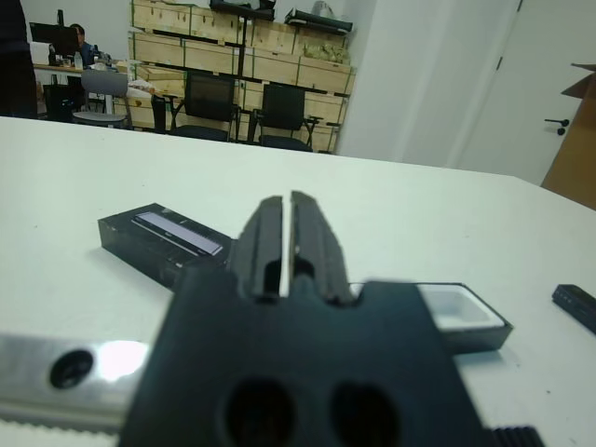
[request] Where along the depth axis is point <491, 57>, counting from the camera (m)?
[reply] 2.70 m
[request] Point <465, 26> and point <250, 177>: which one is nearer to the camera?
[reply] point <250, 177>
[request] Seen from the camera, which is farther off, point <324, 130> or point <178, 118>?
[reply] point <324, 130>
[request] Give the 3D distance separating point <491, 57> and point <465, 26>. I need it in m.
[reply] 0.41 m
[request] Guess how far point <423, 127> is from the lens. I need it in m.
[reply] 3.06 m
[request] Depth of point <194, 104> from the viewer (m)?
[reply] 2.47 m
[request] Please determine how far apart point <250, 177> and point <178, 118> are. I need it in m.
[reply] 2.49 m
